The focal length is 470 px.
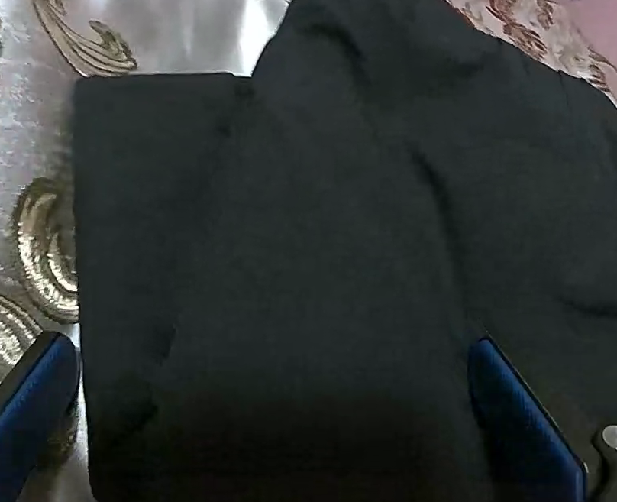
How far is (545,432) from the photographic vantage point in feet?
0.249

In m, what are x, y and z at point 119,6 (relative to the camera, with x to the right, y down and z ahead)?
(-0.075, -0.097, 0.159)

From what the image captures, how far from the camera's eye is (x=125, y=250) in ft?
0.363

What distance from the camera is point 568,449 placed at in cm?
6.8

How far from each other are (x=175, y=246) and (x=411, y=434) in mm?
74

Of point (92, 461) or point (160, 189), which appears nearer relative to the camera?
point (92, 461)

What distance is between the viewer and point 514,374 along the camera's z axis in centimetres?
9.4

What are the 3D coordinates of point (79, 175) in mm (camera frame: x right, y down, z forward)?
(-60, -19, 112)

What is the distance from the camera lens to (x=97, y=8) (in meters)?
0.147

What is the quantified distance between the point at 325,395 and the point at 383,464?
0.070ft

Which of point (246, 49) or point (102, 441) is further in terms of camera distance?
point (246, 49)

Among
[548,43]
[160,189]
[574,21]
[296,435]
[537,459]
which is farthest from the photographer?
[574,21]

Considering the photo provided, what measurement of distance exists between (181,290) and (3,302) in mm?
43

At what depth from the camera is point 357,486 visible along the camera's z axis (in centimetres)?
9.5

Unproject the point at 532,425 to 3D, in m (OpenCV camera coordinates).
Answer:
(0.045, 0.035, 0.082)

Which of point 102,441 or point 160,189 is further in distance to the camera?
point 160,189

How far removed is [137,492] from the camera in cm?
8.9

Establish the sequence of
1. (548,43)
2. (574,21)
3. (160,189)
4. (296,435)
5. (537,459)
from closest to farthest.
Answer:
(537,459)
(296,435)
(160,189)
(548,43)
(574,21)

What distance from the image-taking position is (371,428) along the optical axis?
0.336ft

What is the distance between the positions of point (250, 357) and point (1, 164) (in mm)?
77

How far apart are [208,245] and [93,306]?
0.033 metres

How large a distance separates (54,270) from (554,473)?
11.5cm

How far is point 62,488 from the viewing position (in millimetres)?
83
